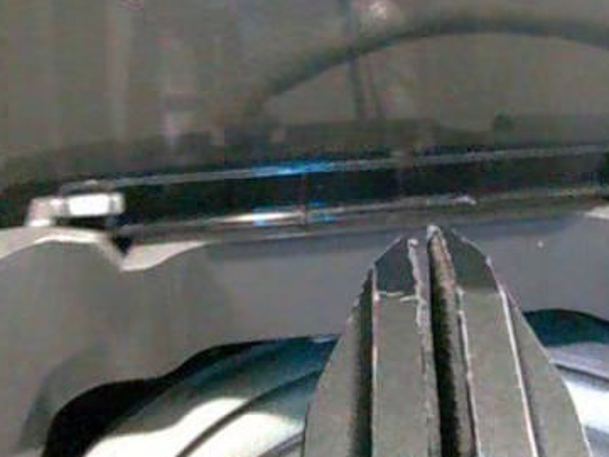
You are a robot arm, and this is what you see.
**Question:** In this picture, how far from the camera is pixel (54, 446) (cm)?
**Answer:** 39.7

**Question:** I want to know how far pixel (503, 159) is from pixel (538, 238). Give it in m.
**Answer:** 0.051

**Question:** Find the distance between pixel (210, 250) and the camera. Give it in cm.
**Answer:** 37.8

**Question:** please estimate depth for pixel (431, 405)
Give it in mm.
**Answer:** 77

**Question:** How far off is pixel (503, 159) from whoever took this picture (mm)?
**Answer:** 386

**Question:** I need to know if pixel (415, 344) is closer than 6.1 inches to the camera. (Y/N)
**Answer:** Y

